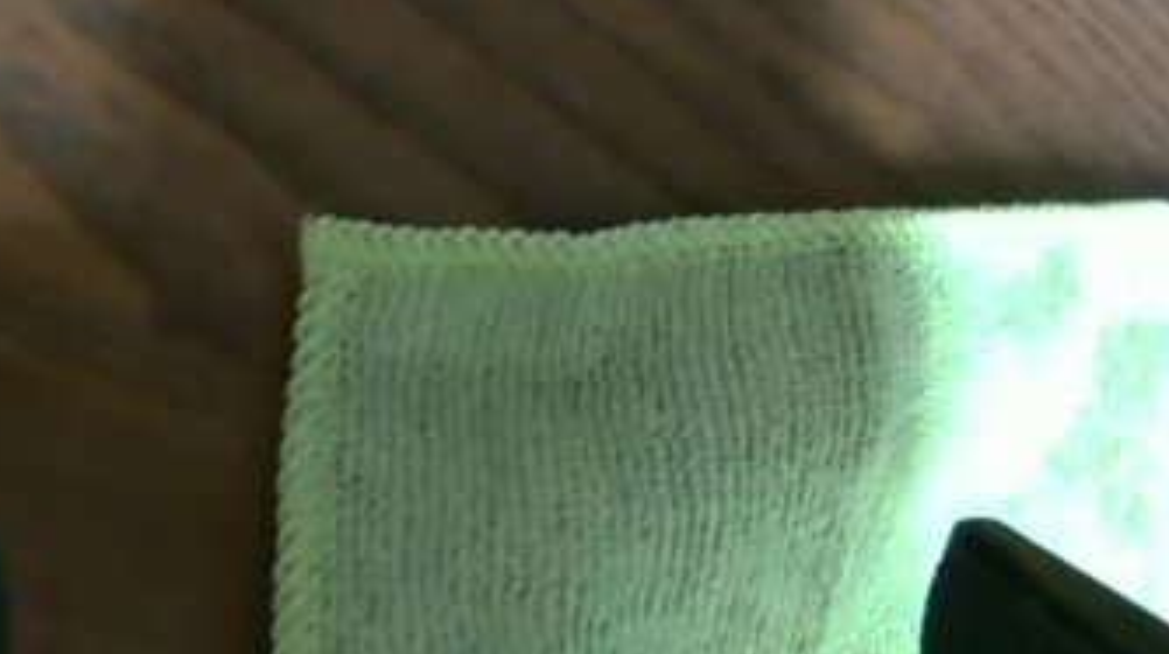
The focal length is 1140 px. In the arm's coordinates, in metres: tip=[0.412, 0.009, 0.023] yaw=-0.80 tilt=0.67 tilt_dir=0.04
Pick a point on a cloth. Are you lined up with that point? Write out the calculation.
Cloth: at (652, 431)
Going straight down, the gripper lands at: (307, 487)
Gap right in the image ≈ 0.042 m
Gap up in the image ≈ 0.003 m
Image right, in the arm's axes = (cos(yaw), sin(yaw)) = (cos(-0.80), sin(-0.80)) = (0.697, -0.717)
Image up, in the arm's axes = (-sin(yaw), cos(yaw)) = (0.717, 0.697)
Move = gap right * image right + gap up * image up = 0.042 * (0.697, -0.717) + 0.003 * (0.717, 0.697) = (0.031, -0.028) m
Target = tip + move = (0.412, 0.009) + (0.031, -0.028) = (0.443, -0.019) m
Length of the move = sqrt(0.031^2 + (-0.028)^2) = 0.042 m
Lined up (within 0.02 m)? 0.042 >= 0.02, so no
